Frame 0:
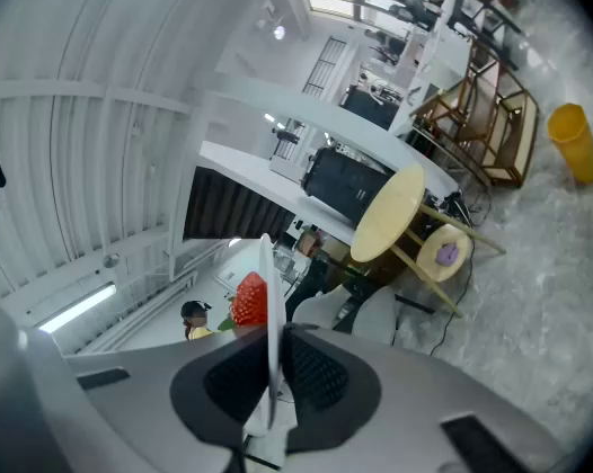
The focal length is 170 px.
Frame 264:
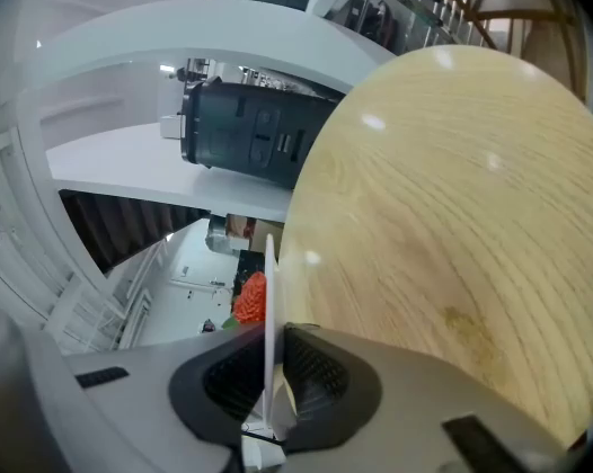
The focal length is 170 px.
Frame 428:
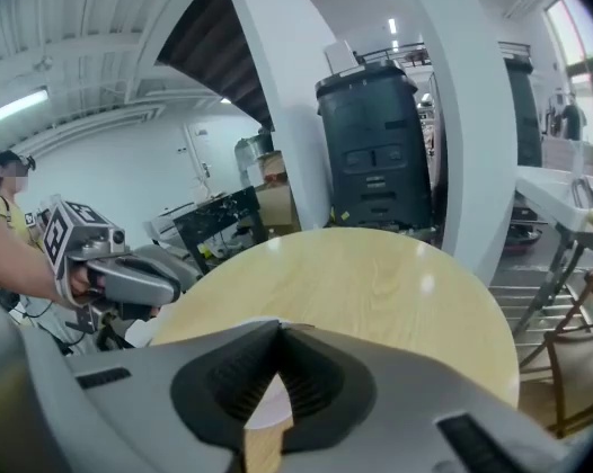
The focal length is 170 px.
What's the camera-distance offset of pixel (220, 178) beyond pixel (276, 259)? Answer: About 3.08m
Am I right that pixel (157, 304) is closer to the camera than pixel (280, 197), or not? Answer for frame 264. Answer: No
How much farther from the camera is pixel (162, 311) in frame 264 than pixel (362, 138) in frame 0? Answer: 1.38m
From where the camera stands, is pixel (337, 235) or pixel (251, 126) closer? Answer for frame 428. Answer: Pixel (337, 235)
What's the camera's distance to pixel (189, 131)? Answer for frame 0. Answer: About 1.47m
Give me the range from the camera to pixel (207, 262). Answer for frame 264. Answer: About 3.75m
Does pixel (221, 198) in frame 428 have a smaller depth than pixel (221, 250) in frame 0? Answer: Yes
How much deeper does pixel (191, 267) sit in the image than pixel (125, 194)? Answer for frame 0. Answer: About 1.76m
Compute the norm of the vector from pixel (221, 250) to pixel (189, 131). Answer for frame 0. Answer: About 3.26m
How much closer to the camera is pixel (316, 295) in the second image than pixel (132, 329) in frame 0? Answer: 1.61m
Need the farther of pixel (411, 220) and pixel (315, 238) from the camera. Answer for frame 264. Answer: Pixel (315, 238)
